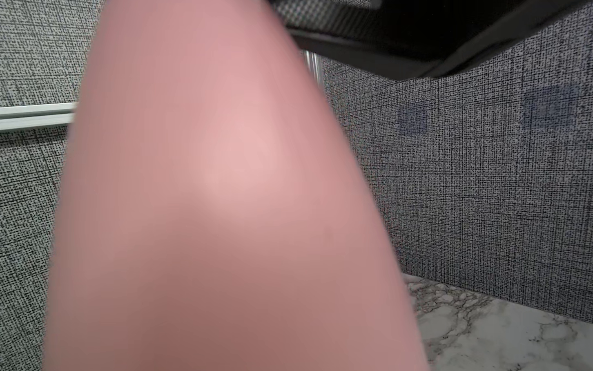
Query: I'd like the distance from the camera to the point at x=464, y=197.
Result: 61.8cm from the camera.
